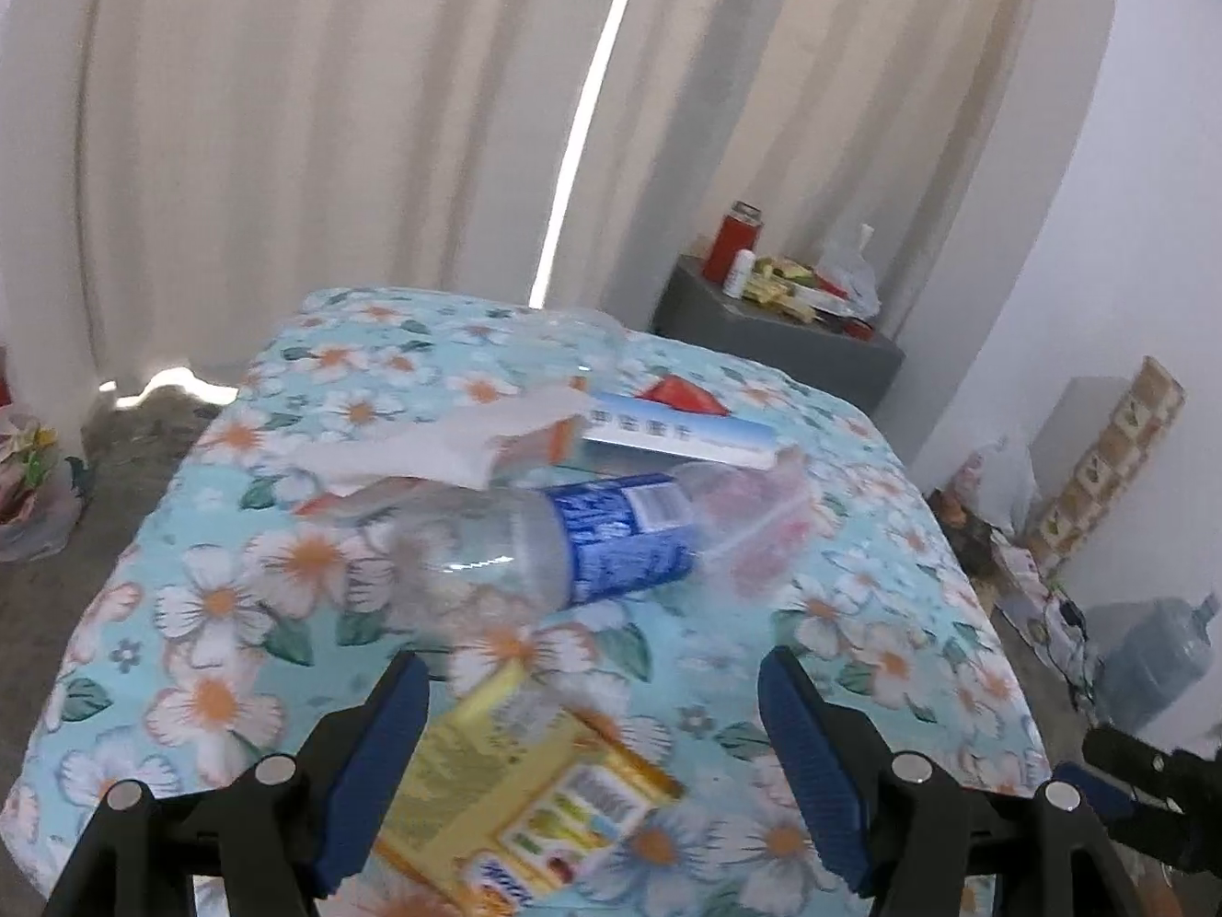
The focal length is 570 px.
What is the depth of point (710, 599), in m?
0.32
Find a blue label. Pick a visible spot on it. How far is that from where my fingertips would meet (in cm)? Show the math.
Where the fingertips would meet: at (595, 663), depth ≈ 13.1 cm
Blue label: at (630, 530), depth ≈ 26.6 cm
Forward = object depth - fingertip depth = 26.6 - 13.1 = 13.5 cm
Right of the fingertips ≈ 1.6 cm
Down from the fingertips ≈ -2.8 cm
Total distance = √(forward² + right² + down²) = √(13.5² + 1.6² + (-2.8)²) = 13.9 cm
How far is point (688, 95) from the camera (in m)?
0.90
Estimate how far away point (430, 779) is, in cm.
19.6
